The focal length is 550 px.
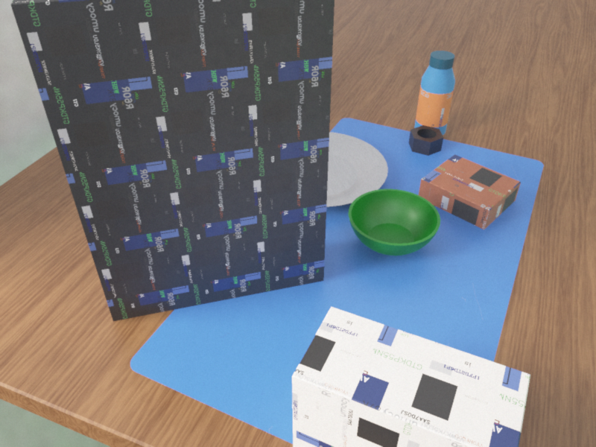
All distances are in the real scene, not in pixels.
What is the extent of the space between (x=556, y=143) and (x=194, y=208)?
1.737ft

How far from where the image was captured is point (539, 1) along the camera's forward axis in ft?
3.921

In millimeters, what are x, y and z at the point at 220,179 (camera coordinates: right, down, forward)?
(-61, -34, 433)

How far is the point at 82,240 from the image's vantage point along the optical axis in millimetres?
585

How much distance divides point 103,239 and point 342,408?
23.1cm

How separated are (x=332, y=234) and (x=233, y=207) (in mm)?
167

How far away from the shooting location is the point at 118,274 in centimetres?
46.5

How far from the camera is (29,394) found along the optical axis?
44.0 cm

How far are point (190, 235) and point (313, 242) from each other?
0.112 m

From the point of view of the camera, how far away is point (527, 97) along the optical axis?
2.756 feet

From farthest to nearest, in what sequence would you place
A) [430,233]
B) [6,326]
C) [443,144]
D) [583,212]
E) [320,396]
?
[443,144] > [583,212] > [430,233] > [6,326] > [320,396]

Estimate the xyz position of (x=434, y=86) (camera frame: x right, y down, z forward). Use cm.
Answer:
(17.5, -17.5, 70.4)

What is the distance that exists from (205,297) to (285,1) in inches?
10.67

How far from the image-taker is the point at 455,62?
0.943 metres

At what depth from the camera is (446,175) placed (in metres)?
0.628

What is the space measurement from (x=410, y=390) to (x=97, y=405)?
248 millimetres

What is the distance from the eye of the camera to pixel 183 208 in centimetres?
44.1

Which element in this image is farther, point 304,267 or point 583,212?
point 583,212

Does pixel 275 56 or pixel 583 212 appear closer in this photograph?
pixel 275 56

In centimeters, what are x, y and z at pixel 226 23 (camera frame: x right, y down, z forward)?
(-4.7, -13.1, 35.9)

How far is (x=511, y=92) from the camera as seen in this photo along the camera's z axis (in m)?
0.856

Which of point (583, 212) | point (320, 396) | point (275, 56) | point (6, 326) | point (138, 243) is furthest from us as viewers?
point (583, 212)

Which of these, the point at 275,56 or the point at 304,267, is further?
the point at 304,267
